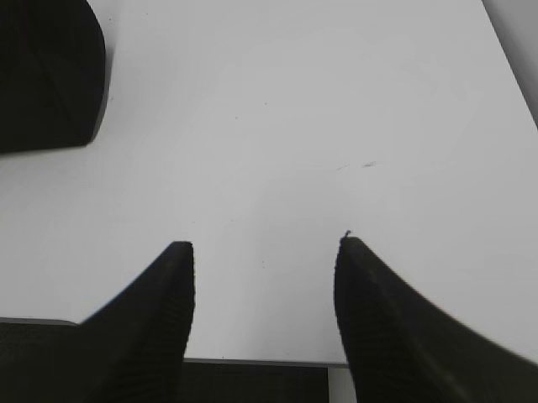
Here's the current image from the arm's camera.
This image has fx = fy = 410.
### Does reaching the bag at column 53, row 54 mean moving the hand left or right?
Left

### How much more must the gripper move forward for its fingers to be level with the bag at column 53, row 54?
269 mm

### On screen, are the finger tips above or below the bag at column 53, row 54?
Below

